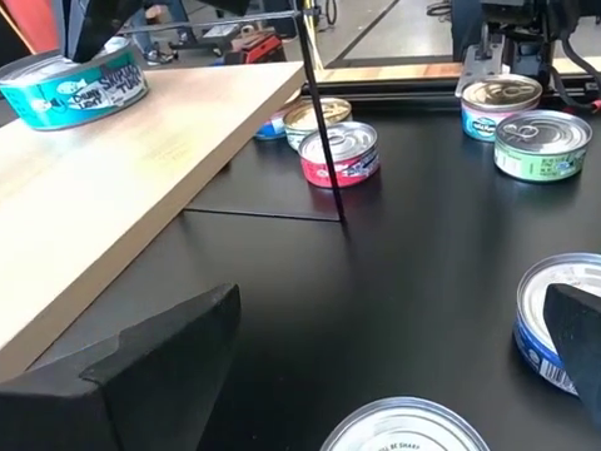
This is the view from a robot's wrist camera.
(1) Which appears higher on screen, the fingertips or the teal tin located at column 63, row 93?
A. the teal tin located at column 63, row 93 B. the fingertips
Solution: A.
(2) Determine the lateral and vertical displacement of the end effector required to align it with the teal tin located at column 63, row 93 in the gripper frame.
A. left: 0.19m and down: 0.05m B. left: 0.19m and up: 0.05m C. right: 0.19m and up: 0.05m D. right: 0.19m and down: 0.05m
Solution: B.
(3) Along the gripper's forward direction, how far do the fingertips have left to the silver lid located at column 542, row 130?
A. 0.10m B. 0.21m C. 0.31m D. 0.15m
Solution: C.
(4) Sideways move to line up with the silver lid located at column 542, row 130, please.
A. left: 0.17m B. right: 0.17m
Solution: B.
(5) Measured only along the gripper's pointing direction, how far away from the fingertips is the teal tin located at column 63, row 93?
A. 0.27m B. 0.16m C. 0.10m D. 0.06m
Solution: B.
